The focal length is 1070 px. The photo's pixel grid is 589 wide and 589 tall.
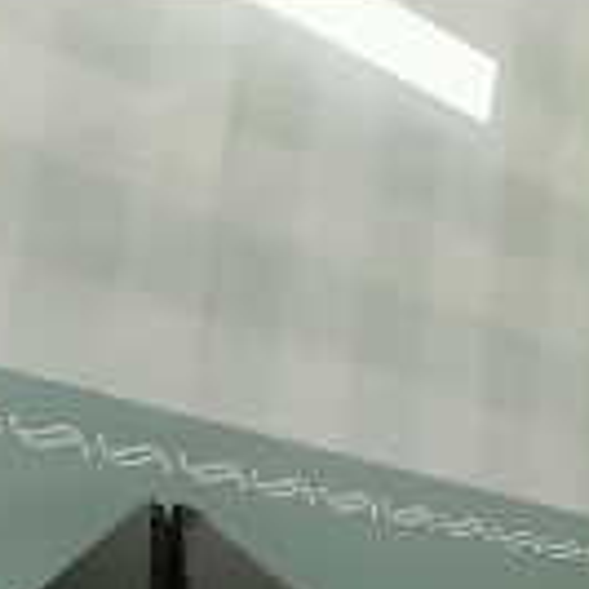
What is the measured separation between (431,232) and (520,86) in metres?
0.105

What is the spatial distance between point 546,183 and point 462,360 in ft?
0.371

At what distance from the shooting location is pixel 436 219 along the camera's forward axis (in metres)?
0.499

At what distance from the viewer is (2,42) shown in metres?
0.373

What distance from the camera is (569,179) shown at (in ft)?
1.854

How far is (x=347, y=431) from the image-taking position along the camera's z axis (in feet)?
1.463

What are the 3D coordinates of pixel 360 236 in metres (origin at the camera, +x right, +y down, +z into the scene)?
(0.028, -0.025, 0.468)

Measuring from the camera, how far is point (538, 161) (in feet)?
1.810

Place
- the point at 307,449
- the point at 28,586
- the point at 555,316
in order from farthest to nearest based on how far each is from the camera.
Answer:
the point at 555,316 → the point at 307,449 → the point at 28,586

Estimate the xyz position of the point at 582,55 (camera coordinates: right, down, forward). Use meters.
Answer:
(0.150, -0.125, 0.587)

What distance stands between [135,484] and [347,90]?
0.662ft

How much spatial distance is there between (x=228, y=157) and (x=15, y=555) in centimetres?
17.8

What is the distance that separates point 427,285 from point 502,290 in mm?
51

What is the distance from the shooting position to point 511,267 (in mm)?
528

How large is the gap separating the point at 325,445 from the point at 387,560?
0.059 metres

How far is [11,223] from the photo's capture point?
36.3 centimetres

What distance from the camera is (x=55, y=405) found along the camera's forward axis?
1.188 ft

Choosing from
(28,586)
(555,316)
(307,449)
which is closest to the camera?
(28,586)

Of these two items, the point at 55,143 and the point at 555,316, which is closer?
the point at 55,143

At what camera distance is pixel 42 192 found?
0.372 metres

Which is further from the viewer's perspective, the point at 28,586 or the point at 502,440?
the point at 502,440

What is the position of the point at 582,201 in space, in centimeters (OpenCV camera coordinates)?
(14.7, -4.7, 56.9)
